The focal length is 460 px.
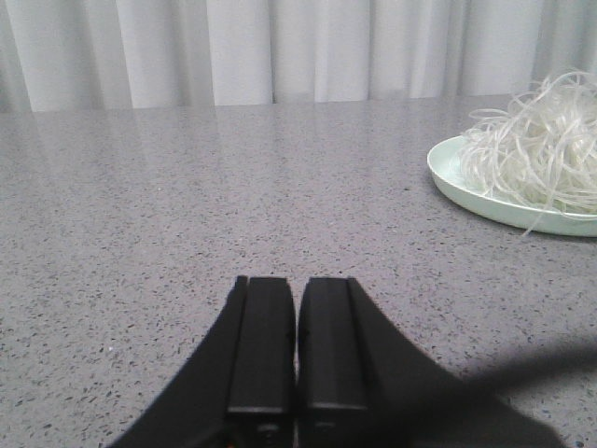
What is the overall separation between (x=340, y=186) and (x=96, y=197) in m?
0.210

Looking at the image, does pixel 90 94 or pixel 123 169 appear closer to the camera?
pixel 123 169

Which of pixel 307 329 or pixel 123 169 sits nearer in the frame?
pixel 307 329

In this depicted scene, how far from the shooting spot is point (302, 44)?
0.683m

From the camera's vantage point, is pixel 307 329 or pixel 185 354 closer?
pixel 307 329

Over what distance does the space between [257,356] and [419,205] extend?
0.946 feet

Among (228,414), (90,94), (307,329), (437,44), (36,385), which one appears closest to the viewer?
(228,414)

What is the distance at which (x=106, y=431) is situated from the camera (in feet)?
0.587

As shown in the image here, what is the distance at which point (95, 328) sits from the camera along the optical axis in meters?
0.236

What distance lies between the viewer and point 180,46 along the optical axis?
0.696m

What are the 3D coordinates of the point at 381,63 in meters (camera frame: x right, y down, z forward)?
(0.125, -0.215, 0.702)

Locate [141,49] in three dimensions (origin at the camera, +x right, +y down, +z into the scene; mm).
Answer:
(-230, -223, 671)

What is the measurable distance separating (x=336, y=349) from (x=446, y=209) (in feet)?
0.914

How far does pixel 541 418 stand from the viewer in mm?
176

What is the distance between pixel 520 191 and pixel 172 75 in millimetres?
551

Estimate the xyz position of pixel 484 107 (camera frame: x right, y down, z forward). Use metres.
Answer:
(0.251, -0.129, 0.624)

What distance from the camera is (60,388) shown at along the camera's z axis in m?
0.200

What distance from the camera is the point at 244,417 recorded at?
0.071 m

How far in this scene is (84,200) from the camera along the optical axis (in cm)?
39.0

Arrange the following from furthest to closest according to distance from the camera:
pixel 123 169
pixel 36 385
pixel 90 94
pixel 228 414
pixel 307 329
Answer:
pixel 90 94, pixel 123 169, pixel 36 385, pixel 307 329, pixel 228 414

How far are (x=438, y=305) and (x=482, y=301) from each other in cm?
2.4

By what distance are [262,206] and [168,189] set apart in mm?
96

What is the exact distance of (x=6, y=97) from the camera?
694mm
